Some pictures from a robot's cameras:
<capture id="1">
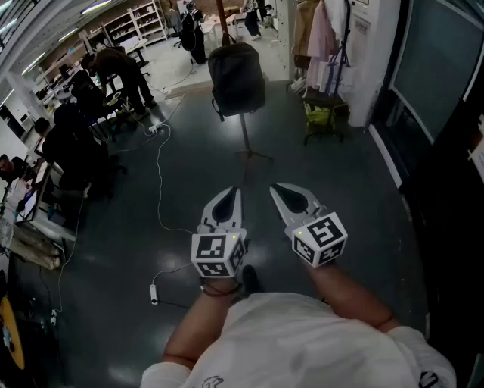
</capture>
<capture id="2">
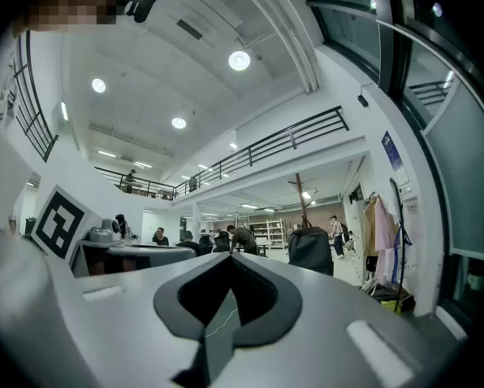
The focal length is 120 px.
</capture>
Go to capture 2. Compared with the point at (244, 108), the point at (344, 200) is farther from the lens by 4.7 ft.
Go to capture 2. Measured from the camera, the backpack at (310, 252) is 2.5 ft away.
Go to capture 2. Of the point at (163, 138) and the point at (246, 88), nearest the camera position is the point at (246, 88).
